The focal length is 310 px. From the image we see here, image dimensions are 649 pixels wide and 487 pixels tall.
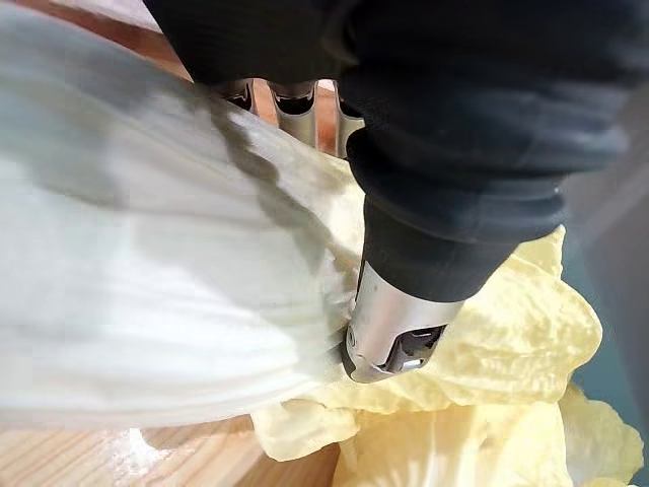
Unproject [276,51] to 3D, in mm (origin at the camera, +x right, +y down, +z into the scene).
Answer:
(-14, -50, 74)

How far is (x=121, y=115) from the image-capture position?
0.104 meters

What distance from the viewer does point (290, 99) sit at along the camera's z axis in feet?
0.386

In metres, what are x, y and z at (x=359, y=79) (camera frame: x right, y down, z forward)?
(0.005, -0.032, 0.056)

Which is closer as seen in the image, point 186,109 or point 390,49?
point 390,49

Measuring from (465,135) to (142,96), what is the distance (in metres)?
0.106

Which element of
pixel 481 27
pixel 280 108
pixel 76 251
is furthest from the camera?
pixel 280 108

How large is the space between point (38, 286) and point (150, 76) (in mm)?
77

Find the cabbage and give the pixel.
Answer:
[152,274]

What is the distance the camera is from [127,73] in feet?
0.331

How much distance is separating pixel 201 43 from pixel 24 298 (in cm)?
9.3

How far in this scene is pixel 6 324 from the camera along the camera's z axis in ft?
0.286

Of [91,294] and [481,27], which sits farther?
[91,294]

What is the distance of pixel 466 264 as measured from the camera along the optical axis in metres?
0.066

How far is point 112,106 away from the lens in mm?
104

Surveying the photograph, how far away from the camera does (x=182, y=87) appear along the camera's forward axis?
0.103 m

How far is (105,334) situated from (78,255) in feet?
0.096

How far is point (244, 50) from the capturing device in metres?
0.077
